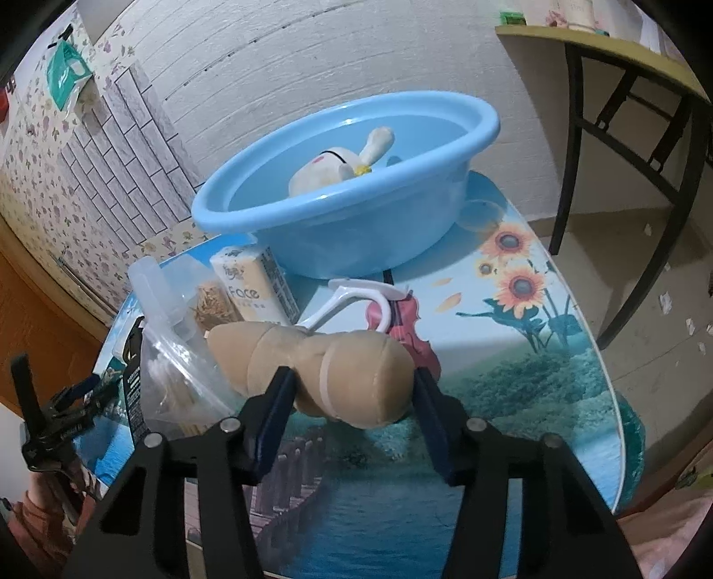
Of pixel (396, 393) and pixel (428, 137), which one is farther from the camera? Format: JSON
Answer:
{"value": "pixel (428, 137)"}
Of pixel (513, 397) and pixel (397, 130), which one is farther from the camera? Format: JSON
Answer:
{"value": "pixel (397, 130)"}
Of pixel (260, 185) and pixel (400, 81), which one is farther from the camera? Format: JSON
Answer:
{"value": "pixel (400, 81)"}
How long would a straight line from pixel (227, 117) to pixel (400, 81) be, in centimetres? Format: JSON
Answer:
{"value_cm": 44.6}
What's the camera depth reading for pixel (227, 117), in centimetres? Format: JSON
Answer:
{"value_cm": 54.1}
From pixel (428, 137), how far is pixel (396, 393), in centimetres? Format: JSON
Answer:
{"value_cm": 24.4}
